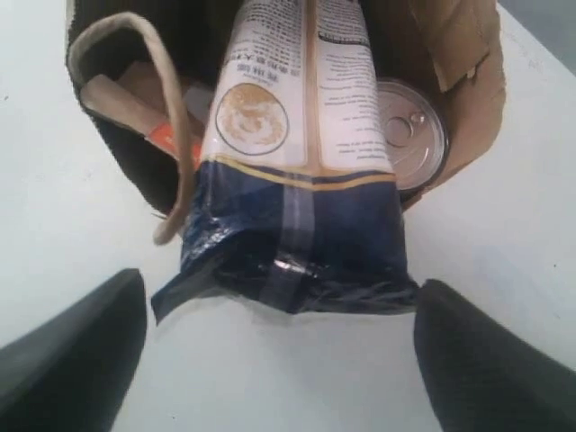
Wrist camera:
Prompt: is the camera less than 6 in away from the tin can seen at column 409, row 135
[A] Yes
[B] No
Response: B

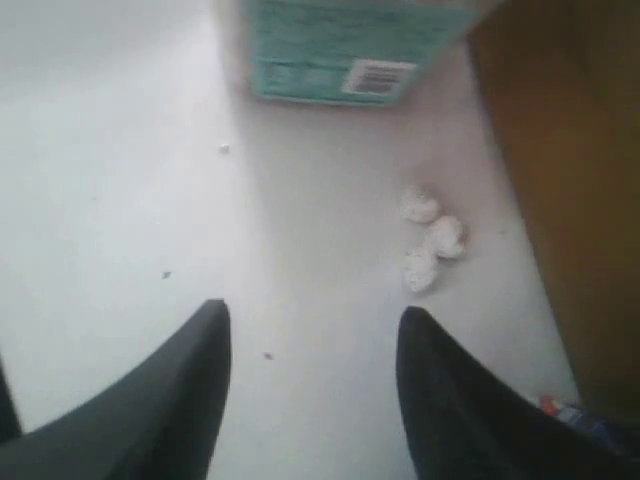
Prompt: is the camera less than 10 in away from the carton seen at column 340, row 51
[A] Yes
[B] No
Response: A

